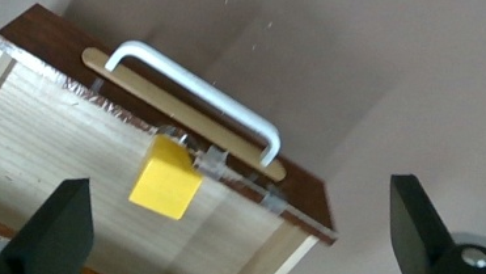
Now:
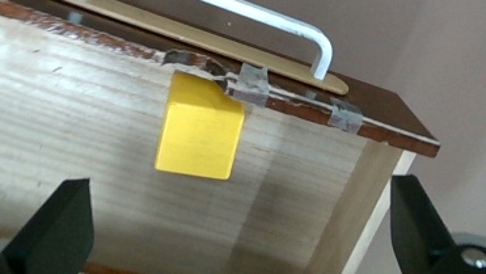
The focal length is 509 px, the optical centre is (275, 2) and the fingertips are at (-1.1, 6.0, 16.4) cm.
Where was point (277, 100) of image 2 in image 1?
[227, 180]
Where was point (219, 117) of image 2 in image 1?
[184, 176]
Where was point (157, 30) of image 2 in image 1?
[156, 105]
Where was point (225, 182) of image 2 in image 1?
[177, 220]
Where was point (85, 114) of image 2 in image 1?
[87, 140]
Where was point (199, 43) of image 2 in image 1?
[184, 121]
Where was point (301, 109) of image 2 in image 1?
[243, 189]
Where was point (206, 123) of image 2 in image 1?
[173, 178]
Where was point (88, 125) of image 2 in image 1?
[87, 148]
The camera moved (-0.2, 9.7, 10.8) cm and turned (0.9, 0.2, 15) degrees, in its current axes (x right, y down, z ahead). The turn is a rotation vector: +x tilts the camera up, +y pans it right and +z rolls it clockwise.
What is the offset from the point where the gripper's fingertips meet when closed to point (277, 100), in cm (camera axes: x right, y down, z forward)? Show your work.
Match in image 1: (227, 180)
Lens distortion: small
Without the rotation = (227, 180) rotated by (-0.9, -0.2, -15) degrees = (274, 196)
Disparity in y = 196 - 100 = 96 px
Pixels from centre = 196 - 2 = 194 px
Depth = (focal length * move down - pixels from centre * move ahead) / disparity = (509 * 9.7 - 194 * 10.8) / 96 = (4937.3 - 2095.2) / 96 = 2842.1 / 96 = 29.6 cm
Right of the camera = (x - centre x) * depth / focal length = (277 - 275) * 29.6 / 509 = 0.1 cm
Down from the camera = (y - centre y) * depth / focal length = (100 - 2) * 29.6 / 509 = 5.7 cm
From the fingertips = (right, down, depth) - fingertips = (0.1, 5.7, 29.6) - (-1.1, 6.0, 16.4) = (1.2, -0.3, 13.2) cm
Between the fingers? no
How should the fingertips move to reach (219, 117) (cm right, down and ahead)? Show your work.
Match in image 1: (184, 176)
Lens distortion: small
Without the rotation = (184, 176) rotated by (-0.9, -0.2, -15) degrees = (231, 203)
Disparity in y = 203 - 117 = 86 px
Pixels from centre = 203 - 2 = 201 px
Depth = (focal length * move down - pixels from centre * move ahead) / disparity = (509 * 9.7 - 201 * 10.8) / 86 = (4937.3 - 2170.8) / 86 = 2766.5 / 86 = 32.2 cm
Right of the camera = (x - centre x) * depth / focal length = (219 - 275) * 32.2 / 509 = -3.5 cm
Down from the camera = (y - centre y) * depth / focal length = (117 - 2) * 32.2 / 509 = 7.3 cm
From the fingertips = (right, down, depth) - fingertips = (-3.5, 7.3, 32.2) - (-1.1, 6.0, 16.4) = (-2.4, 1.3, 15.8) cm
Between the fingers? no
